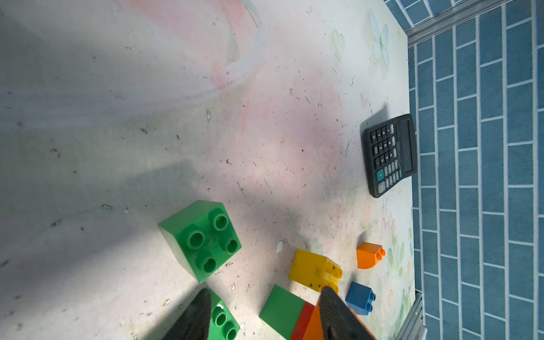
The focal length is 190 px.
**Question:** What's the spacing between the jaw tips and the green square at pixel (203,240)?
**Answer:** 41 mm.

